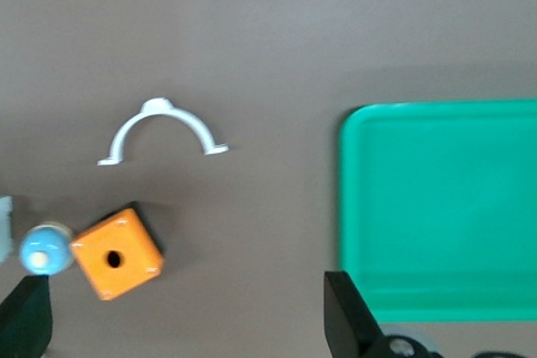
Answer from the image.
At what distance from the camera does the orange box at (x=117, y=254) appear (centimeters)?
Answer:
53.1 centimeters.
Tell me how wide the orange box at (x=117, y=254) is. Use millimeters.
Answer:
84 millimeters.
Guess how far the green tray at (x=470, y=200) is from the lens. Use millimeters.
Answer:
561 millimeters.
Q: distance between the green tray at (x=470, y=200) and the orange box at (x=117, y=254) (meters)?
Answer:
0.426 meters.
